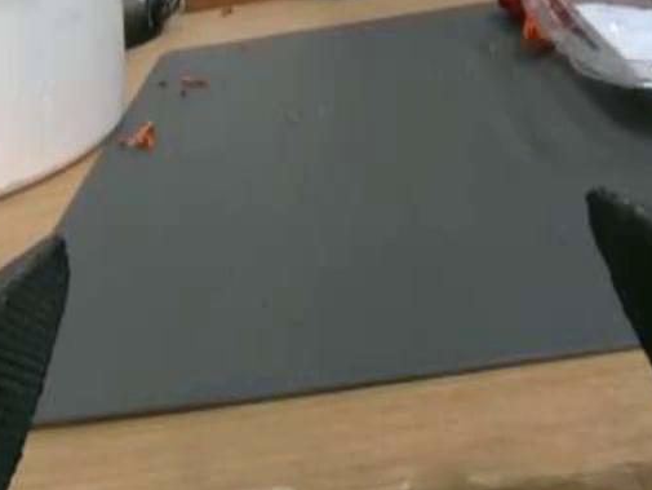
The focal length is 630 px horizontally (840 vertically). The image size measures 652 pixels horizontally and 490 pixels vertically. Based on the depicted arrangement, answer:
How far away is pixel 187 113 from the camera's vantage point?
0.39 m

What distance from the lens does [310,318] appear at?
0.20 m

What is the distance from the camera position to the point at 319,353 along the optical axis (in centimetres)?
18.6

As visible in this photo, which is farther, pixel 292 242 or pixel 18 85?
pixel 18 85

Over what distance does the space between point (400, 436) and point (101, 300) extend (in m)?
0.12

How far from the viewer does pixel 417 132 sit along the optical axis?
31.3cm

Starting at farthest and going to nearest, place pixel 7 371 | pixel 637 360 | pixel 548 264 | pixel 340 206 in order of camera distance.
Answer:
pixel 340 206
pixel 548 264
pixel 637 360
pixel 7 371

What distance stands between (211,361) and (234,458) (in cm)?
3.4

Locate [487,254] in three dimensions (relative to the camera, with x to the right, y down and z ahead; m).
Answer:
(0.054, 0.002, 0.219)

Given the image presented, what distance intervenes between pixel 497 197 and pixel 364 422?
4.54 inches

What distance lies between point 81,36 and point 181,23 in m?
0.34

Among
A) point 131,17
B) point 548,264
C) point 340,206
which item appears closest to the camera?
point 548,264

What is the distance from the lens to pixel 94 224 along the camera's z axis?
0.27m

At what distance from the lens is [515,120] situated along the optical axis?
31.1cm

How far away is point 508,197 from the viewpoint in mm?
251

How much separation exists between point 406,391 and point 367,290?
0.04m

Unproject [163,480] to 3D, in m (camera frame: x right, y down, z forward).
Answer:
(-0.040, 0.043, 0.154)

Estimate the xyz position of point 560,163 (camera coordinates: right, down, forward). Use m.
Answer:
(0.096, -0.026, 0.268)

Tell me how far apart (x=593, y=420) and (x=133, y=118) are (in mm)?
312

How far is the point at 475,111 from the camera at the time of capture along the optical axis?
1.075 ft

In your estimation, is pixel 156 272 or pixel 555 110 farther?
pixel 555 110

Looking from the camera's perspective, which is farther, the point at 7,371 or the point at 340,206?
the point at 340,206

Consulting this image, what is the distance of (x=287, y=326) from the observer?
19.8 centimetres
